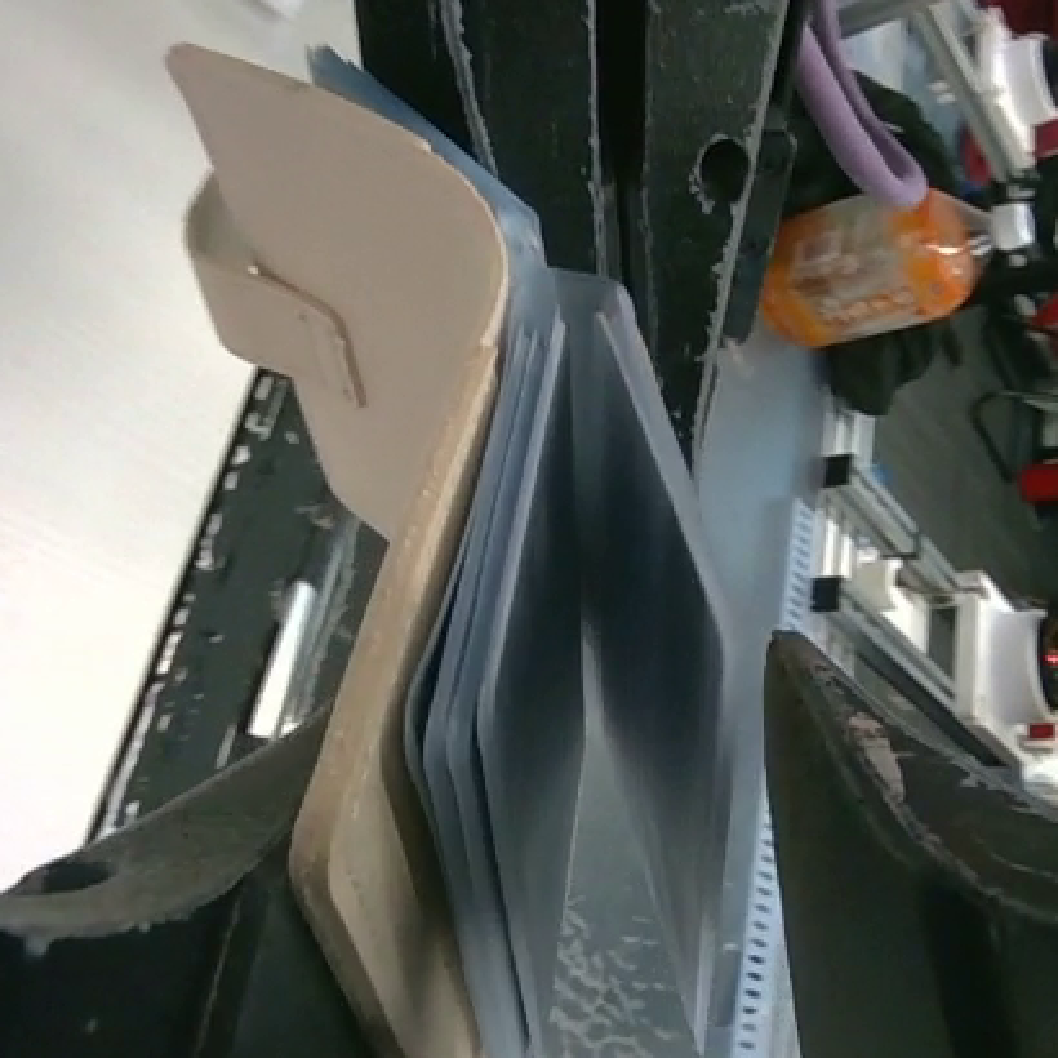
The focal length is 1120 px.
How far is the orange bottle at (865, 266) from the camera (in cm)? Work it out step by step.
True size: about 9.9 cm
Opposite edges: (849, 200), (882, 331)
Apparent size = sqrt((882 - 849)^2 + (331 - 200)^2) = 135 px
Depth = focal length * true size / apparent size = 1120 * 9.9 / 135 = 82.1 cm
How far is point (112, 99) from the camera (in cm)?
44.8
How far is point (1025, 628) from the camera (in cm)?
106.3
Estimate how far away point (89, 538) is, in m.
0.416
